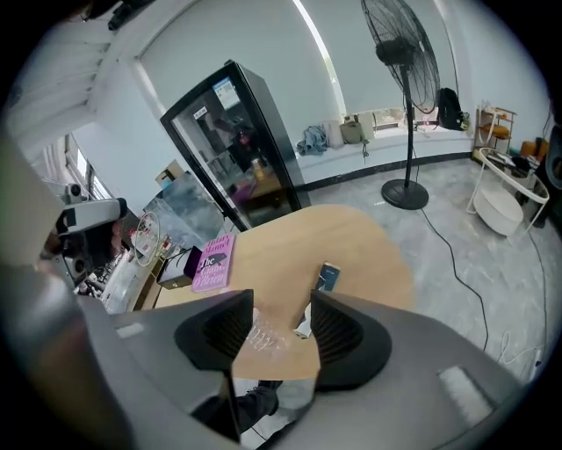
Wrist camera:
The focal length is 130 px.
Question: Tell me: the bottle at [264, 337] or the spot at [306, 163], which is nearer the camera?
Answer: The bottle at [264, 337], it seems.

Question: How far from the camera would you say the black fridge at [237, 141] is?
Answer: 0.471 m, roughly.

Question: What distance is there between the spot at [386, 271] and the packet at [327, 276]?
Answer: I'd say 0.142 m.

Question: Which lies at a shorter distance from the camera: the spot at [344, 264] or the spot at [317, 168]?
Answer: It looks like the spot at [344, 264] is nearer.

